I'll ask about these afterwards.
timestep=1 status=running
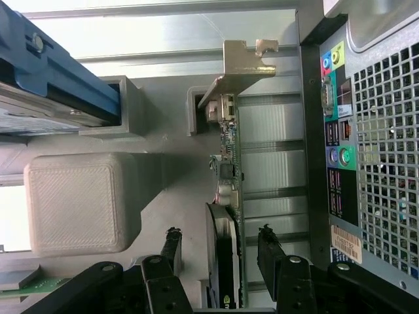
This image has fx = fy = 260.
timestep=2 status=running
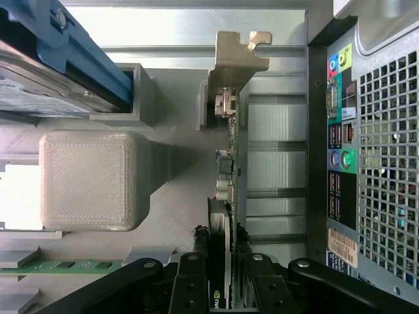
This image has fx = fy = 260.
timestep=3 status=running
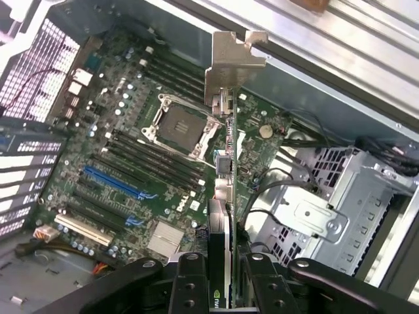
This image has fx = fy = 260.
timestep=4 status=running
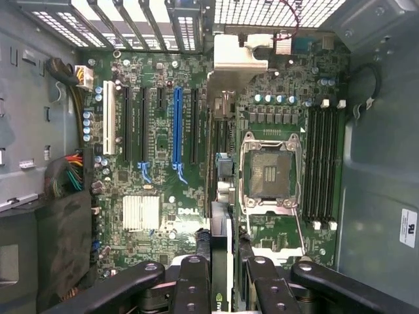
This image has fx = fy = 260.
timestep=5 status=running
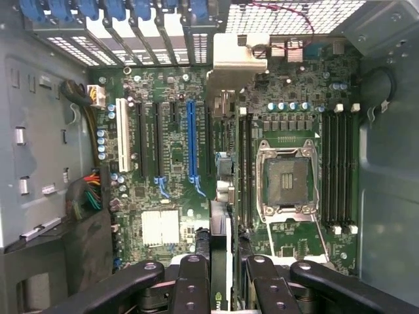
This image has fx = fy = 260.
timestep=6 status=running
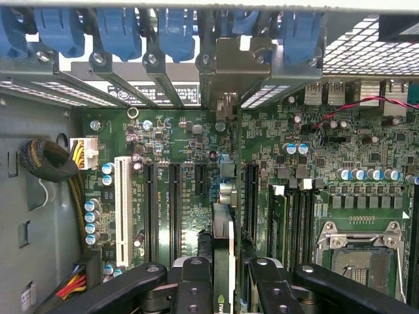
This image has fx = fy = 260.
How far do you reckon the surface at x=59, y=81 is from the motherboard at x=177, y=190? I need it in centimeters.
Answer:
12.3 cm
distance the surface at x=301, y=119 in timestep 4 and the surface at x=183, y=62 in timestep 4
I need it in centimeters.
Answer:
16.0 cm
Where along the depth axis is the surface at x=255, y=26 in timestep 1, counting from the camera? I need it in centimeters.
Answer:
21.4 cm
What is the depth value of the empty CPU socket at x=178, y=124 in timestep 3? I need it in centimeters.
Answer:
37.8 cm
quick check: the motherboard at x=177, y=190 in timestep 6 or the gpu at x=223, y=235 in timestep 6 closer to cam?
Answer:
the gpu
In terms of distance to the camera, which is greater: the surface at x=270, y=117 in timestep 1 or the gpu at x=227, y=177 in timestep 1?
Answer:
the surface at x=270, y=117 in timestep 1
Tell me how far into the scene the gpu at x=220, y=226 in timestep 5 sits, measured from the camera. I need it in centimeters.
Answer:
14.0 cm
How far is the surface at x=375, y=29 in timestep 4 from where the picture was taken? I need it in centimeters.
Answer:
21.8 cm
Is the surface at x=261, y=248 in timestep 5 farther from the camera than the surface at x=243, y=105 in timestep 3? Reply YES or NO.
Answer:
NO
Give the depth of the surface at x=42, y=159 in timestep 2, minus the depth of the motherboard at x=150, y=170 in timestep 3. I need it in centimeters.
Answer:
-30.6 cm
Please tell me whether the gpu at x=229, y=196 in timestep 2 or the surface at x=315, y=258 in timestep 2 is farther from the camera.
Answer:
the surface at x=315, y=258 in timestep 2
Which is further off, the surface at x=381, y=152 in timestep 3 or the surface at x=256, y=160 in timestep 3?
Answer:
the surface at x=256, y=160 in timestep 3
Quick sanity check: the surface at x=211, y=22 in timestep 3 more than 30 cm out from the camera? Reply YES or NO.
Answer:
NO
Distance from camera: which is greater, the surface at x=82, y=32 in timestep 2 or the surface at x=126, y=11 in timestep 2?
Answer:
the surface at x=126, y=11 in timestep 2
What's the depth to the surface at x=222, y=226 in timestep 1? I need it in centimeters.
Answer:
13.8 cm
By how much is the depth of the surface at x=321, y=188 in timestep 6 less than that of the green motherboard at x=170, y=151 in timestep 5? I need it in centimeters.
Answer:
10.4 cm
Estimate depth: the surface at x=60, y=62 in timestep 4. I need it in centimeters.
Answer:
25.6 cm
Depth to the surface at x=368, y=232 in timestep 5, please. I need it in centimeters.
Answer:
30.9 cm
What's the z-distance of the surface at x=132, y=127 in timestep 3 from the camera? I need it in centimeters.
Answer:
37.8 cm
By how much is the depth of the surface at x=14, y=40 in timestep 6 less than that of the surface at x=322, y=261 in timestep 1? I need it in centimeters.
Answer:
11.9 cm
